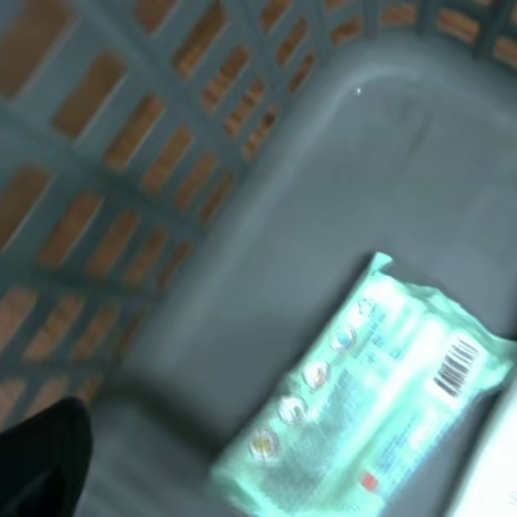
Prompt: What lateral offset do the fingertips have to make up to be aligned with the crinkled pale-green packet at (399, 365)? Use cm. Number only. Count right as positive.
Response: +3.9

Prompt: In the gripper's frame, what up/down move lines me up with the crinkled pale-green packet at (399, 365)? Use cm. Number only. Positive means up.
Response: -6.0

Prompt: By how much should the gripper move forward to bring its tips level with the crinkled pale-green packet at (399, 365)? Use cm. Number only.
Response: 9.3

